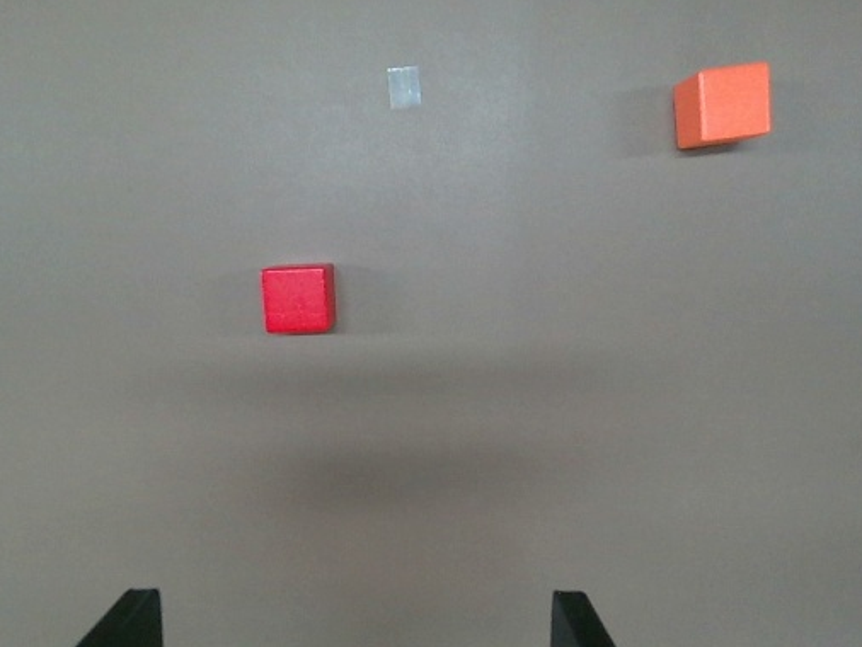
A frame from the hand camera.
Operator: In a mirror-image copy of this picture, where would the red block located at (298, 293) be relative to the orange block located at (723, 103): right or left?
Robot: Right.
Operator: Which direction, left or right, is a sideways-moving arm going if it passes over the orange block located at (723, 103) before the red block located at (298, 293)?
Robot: Left.
